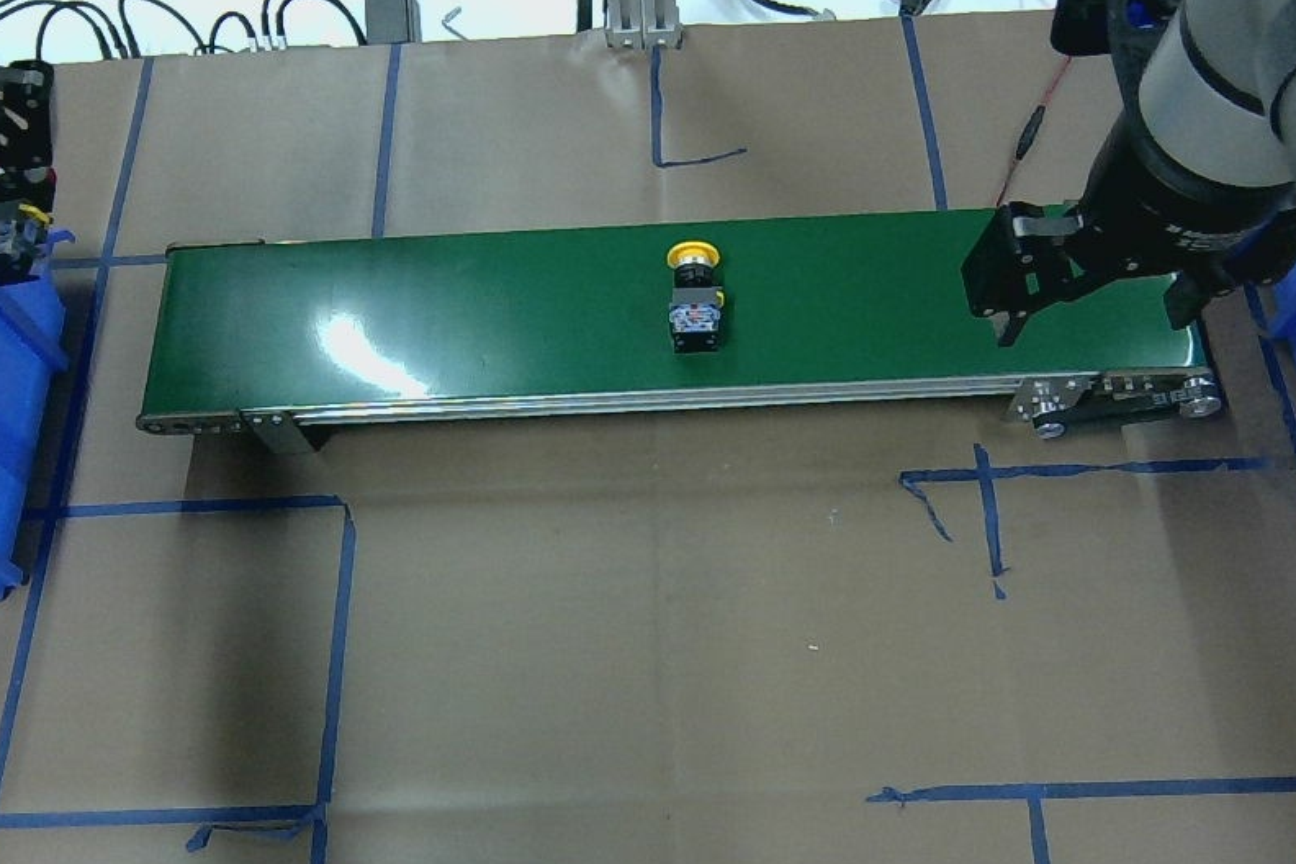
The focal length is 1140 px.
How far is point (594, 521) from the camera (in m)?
0.88
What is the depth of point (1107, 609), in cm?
82.9
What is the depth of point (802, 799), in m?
0.78
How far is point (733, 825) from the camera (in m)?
0.78
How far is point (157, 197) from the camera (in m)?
1.03
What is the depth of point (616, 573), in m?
0.86
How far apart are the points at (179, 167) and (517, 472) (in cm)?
45.4
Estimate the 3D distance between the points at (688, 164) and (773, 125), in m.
0.09
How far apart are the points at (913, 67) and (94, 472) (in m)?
0.79
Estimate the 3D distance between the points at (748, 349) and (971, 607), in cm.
25.0
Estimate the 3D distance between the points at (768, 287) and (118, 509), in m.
0.54
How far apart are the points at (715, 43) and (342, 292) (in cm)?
43.8
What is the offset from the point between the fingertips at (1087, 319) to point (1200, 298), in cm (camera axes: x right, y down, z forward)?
4.2, -0.5, -3.6
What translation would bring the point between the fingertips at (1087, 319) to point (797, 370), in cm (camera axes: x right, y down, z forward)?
-12.2, 0.0, 23.1
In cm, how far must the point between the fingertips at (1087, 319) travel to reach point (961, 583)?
27.8
